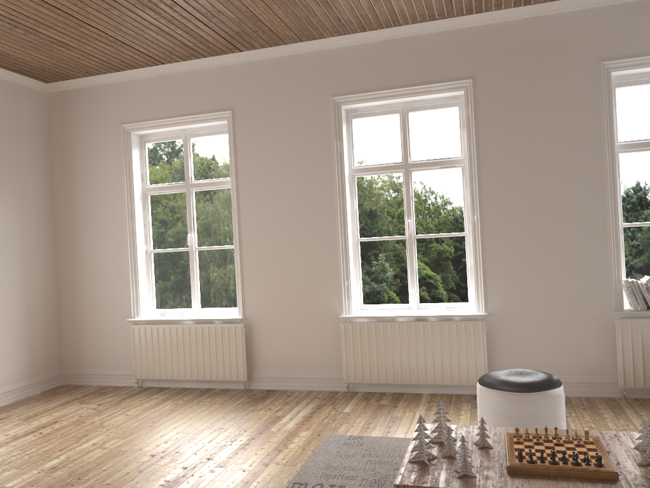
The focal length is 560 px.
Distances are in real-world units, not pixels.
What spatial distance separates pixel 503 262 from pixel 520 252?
16cm

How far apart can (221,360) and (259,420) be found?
1099 mm

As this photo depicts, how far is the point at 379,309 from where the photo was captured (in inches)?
199

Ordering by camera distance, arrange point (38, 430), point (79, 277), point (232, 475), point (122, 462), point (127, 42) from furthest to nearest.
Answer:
point (79, 277) > point (127, 42) > point (38, 430) > point (122, 462) > point (232, 475)

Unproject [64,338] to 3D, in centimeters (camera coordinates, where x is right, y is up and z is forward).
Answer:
(-270, -98, 582)

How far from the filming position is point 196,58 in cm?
524

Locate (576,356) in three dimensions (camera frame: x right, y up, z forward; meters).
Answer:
(1.99, -0.89, 4.44)

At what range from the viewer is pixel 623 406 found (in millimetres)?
4114

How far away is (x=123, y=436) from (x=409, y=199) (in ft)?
9.76

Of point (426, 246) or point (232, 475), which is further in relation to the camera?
point (426, 246)

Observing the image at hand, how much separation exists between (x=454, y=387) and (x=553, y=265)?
50.8 inches

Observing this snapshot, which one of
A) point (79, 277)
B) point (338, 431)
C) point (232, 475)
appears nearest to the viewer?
point (232, 475)

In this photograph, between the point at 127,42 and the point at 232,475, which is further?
the point at 127,42

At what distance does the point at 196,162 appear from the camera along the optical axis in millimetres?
5592

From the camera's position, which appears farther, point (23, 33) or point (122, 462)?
point (23, 33)

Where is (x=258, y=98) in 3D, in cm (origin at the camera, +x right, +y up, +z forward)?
(-61, 134, 517)

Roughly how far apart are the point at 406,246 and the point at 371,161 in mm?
826

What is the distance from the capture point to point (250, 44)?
4.95 metres

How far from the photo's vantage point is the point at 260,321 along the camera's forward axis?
5.20 m

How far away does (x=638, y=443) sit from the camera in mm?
2560

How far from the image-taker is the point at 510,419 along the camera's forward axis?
10.8ft

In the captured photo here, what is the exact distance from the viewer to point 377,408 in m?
4.41

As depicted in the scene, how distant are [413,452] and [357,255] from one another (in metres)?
2.61
